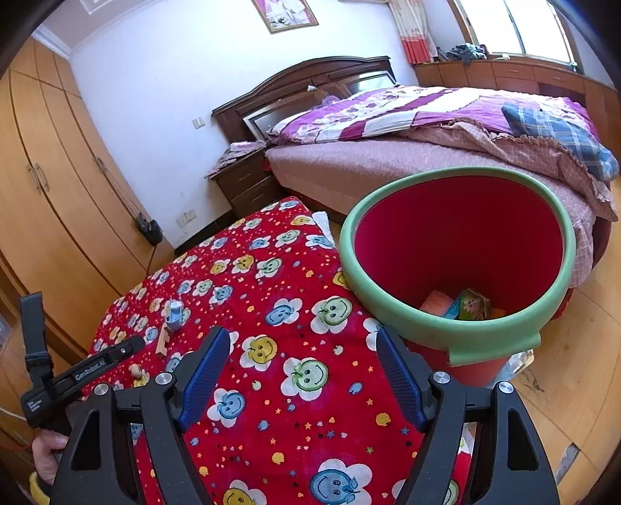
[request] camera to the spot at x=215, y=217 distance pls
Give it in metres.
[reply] 1.985
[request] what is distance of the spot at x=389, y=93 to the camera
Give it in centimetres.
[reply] 158.7
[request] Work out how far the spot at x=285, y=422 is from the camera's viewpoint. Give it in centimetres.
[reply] 14.2
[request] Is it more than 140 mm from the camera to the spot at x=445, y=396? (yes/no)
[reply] no
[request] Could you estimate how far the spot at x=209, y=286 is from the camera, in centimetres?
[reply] 32.9
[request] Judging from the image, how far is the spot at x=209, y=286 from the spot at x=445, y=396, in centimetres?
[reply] 32.7
